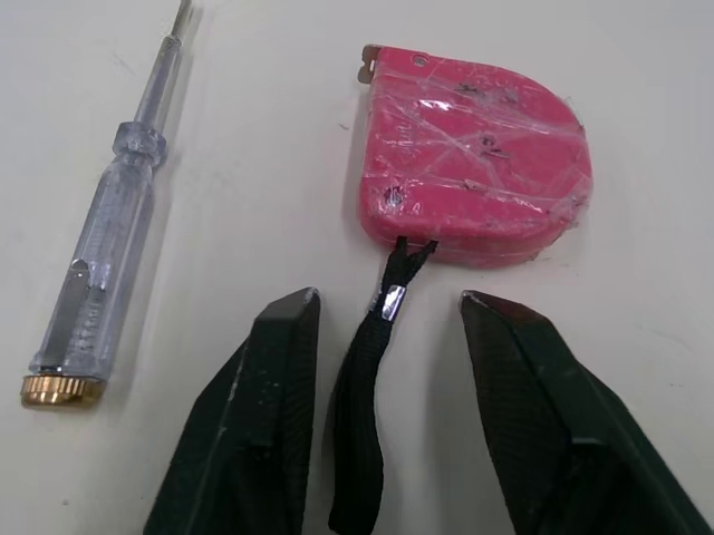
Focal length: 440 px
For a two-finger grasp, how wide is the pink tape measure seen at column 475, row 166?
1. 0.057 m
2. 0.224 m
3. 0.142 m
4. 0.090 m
1. 0.057 m
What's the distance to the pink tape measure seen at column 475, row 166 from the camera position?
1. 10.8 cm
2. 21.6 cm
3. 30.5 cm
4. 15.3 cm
1. 10.8 cm
